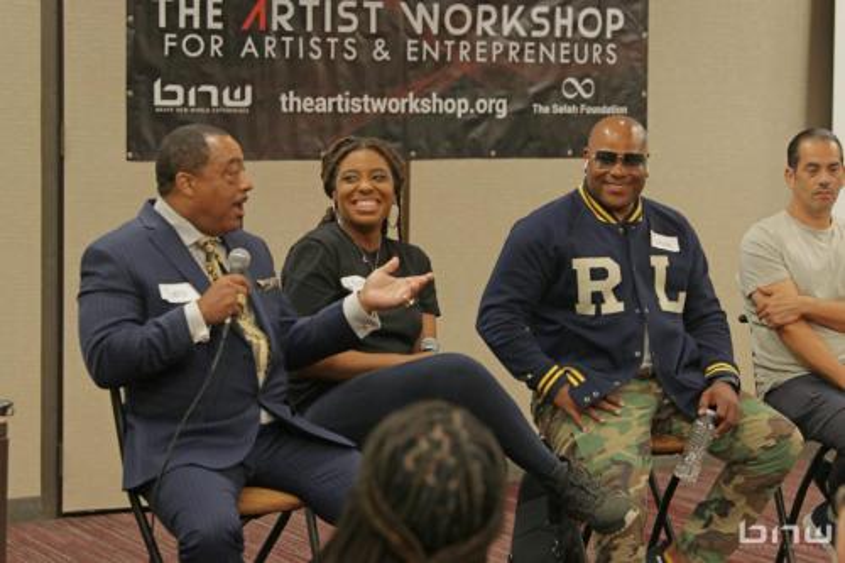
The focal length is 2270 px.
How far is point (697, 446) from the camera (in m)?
5.903
